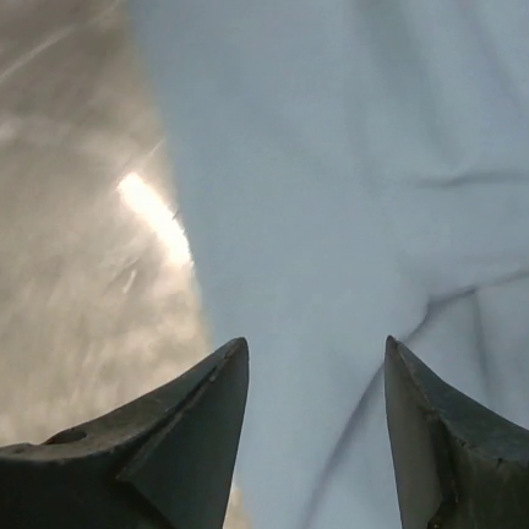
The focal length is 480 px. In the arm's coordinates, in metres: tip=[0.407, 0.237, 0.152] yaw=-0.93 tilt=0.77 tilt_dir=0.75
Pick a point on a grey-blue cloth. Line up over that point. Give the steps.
Grey-blue cloth: pixel (426, 172)
Where the gripper would land: (350, 296)
Gap right in the image ≈ 0.042 m
Gap up in the image ≈ 0.070 m
Image right, in the arm's axes = (cos(yaw), sin(yaw)) = (cos(-0.93), sin(-0.93)) = (0.598, -0.802)
Image up, in the arm's axes = (-sin(yaw), cos(yaw)) = (0.802, 0.598)
Move = gap right × image right + gap up × image up = 0.042 × (0.598, -0.802) + 0.070 × (0.802, 0.598) = (0.081, 0.008) m
Goal = tip + move = (0.407, 0.237) + (0.081, 0.008) = (0.488, 0.245) m
Length of the move = √(0.081² + 0.008²) = 0.081 m
Already lined up (within 0.02 m)? 0.081 ≥ 0.02, so no
